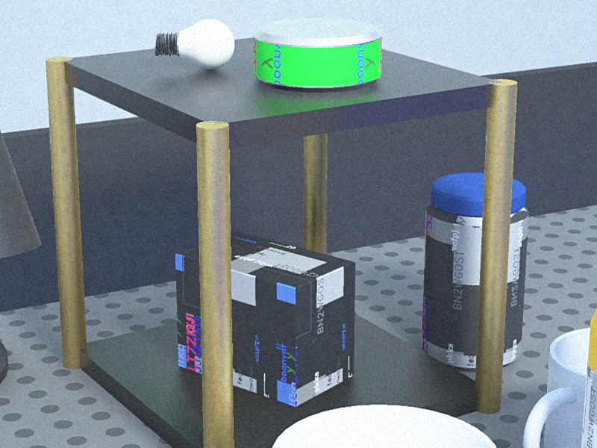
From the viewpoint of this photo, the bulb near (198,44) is 93.4cm away.
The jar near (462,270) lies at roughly 101.9cm from the camera.
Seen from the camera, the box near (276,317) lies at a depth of 94.4cm.
